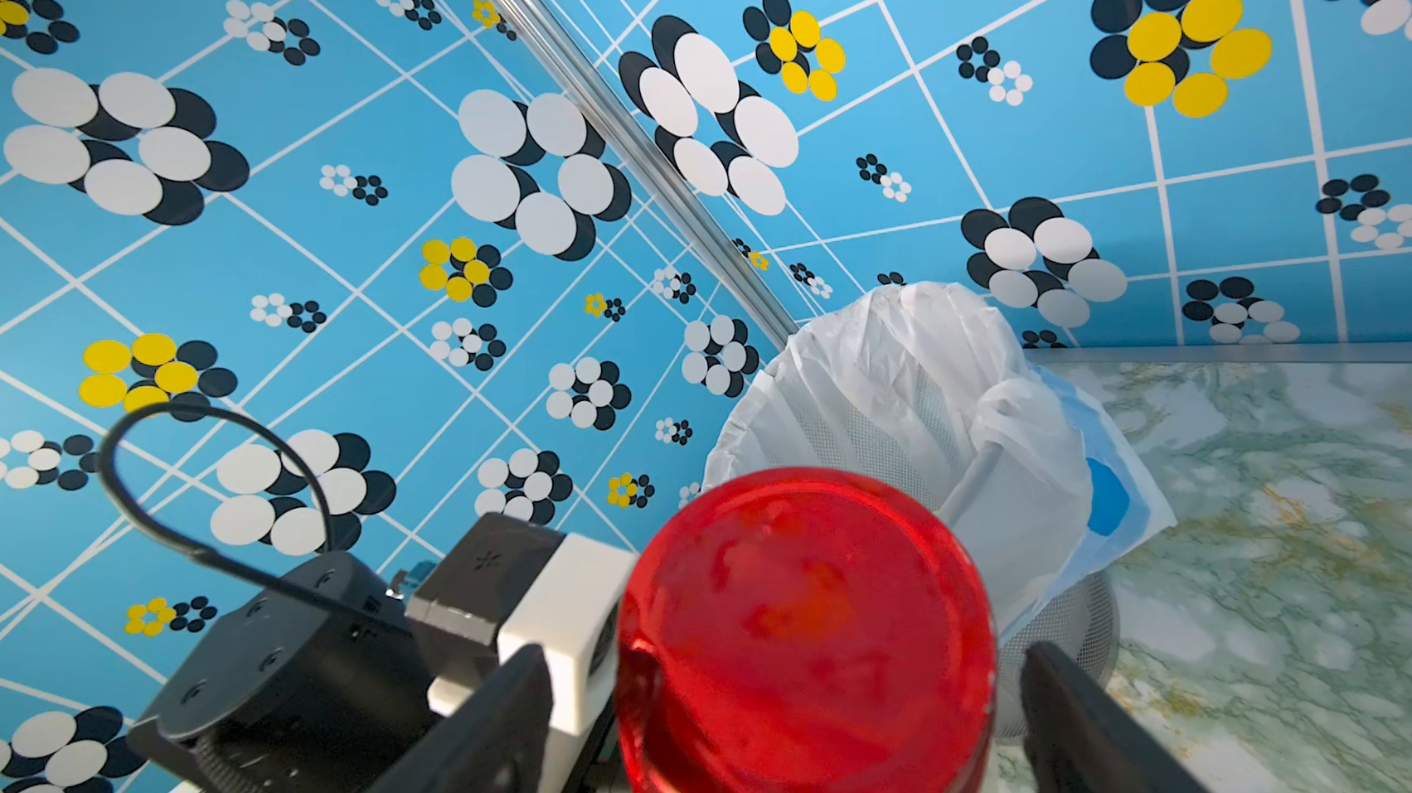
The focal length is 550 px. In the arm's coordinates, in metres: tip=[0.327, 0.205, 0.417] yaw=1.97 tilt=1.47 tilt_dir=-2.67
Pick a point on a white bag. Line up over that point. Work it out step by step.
White bag: pixel (891, 388)
Going straight down, the gripper lands at: (775, 674)
Offset right in the image ≈ -0.022 m (as if seen from straight overhead; perspective puts the point's pixel right of the landing spot)
Offset up in the image ≈ 0.328 m
Image right, in the arm's axes = (cos(yaw), sin(yaw)) = (cos(1.97), sin(1.97)) = (-0.389, 0.921)
Image up, in the arm's axes = (-sin(yaw), cos(yaw)) = (-0.921, -0.389)
Move = offset right × image right + offset up × image up = -0.022 × (-0.389, 0.921) + 0.328 × (-0.921, -0.389) = (-0.294, -0.148) m
New position = tip + move = (0.327, 0.205) + (-0.294, -0.148) = (0.033, 0.057) m
Distance to move = √((-0.294)² + (-0.148)²) = 0.329 m
Lined up to begin with (within 0.02 m)? 0.329 ≥ 0.02, so no
